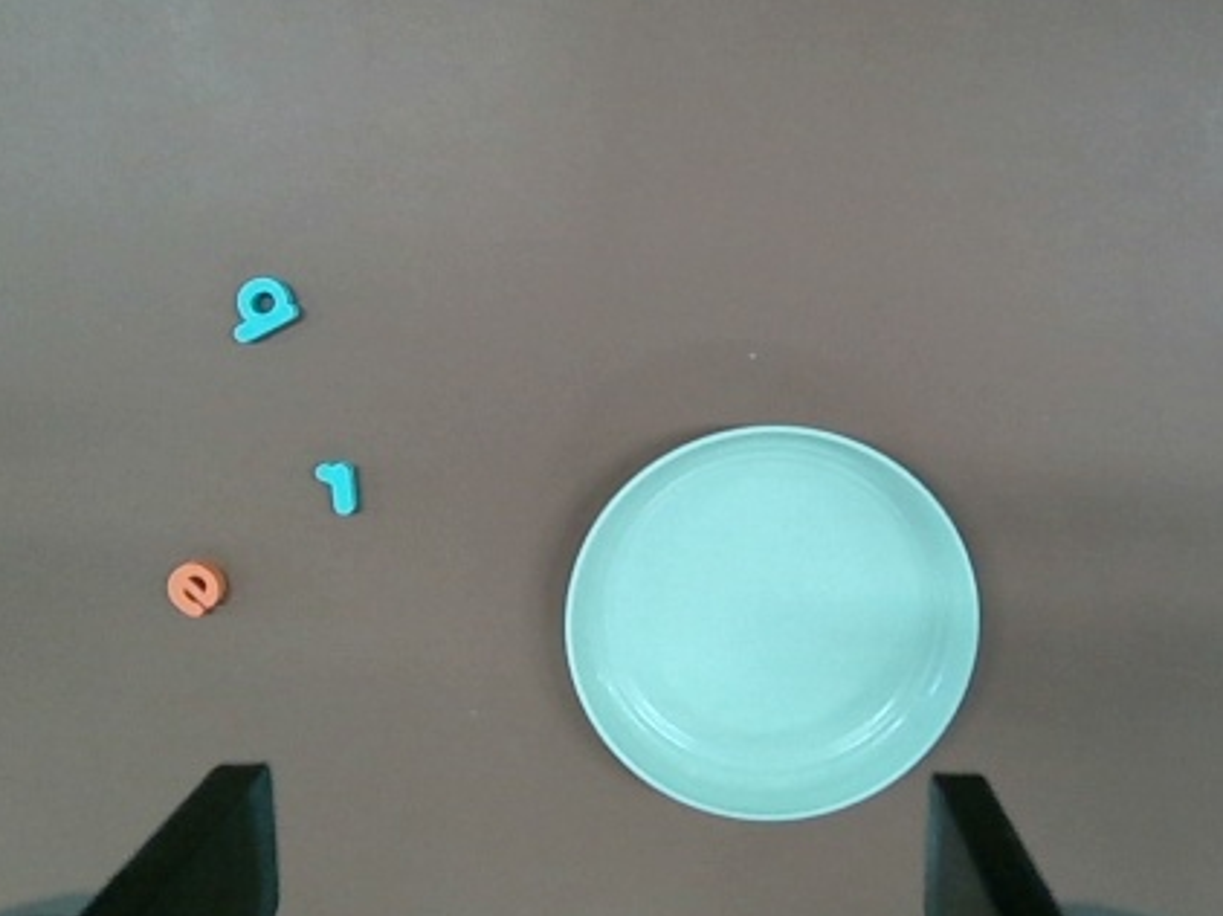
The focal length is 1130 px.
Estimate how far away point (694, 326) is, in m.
0.541
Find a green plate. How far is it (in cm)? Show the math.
Pixel: (772, 589)
Opposite edges: (566, 623), (978, 623)
Apparent size = 978 - 566 = 412 px
True size ~ 19.8 cm
Depth = focal length * true size / apparent size = 1130 * 19.8 / 412 = 54.3 cm
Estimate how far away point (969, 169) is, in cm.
53.2
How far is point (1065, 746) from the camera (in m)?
0.571
